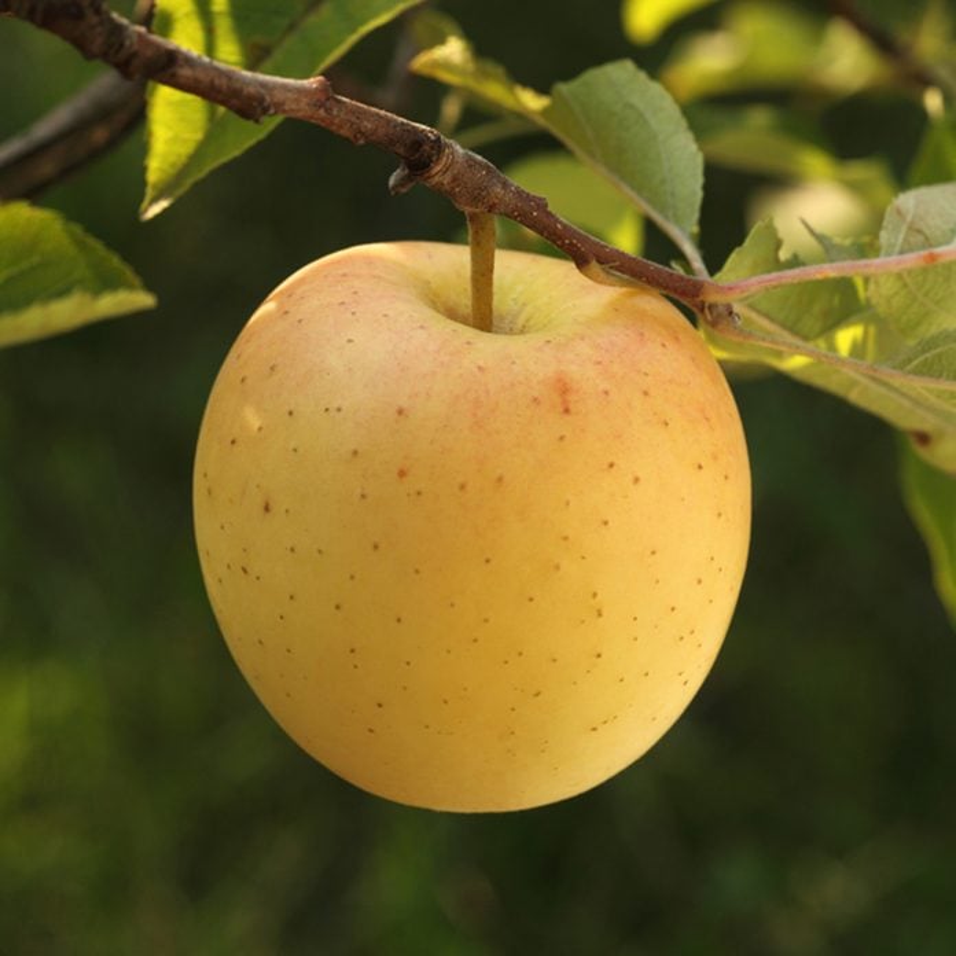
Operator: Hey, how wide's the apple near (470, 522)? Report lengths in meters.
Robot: 0.077 meters
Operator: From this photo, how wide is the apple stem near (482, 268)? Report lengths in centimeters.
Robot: 0.3 centimeters
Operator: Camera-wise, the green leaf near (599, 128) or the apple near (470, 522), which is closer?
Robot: The apple
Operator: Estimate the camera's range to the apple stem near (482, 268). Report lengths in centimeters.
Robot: 29.7 centimeters
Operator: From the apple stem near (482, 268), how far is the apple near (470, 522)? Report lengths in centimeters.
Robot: 3.9 centimeters
